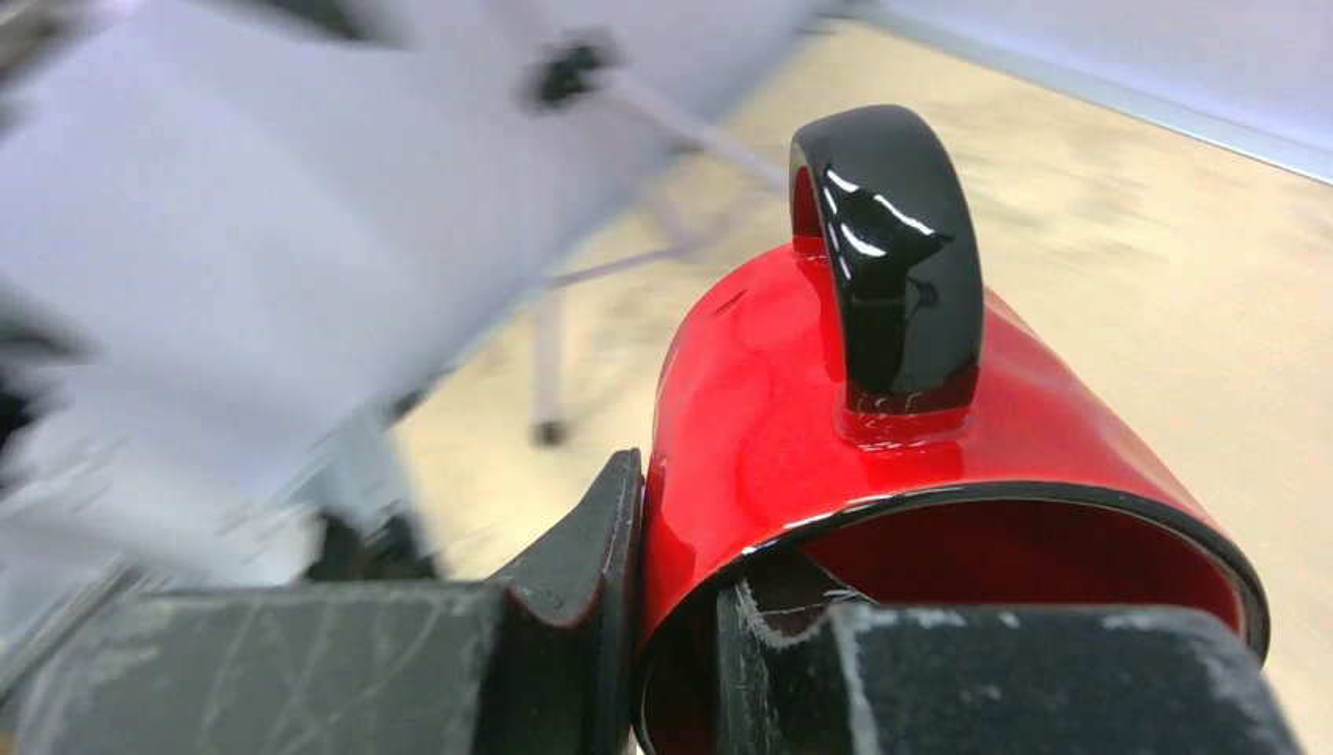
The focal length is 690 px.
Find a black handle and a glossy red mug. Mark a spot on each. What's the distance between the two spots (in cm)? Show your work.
Black handle: at (876, 189), depth ≈ 8.0 cm
Glossy red mug: at (885, 439), depth ≈ 8.4 cm
Offset across the image ≈ 3.0 cm
Depth offset = 8.4 - 8.0 = 0.4 cm
Straight-line distance = sqrt(offset across the image^2 + depth offset^2) = sqrt(3.0^2 + 0.4^2) = 3.0 cm
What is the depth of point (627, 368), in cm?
64.4
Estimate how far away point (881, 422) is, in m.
0.08
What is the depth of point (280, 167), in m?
0.63
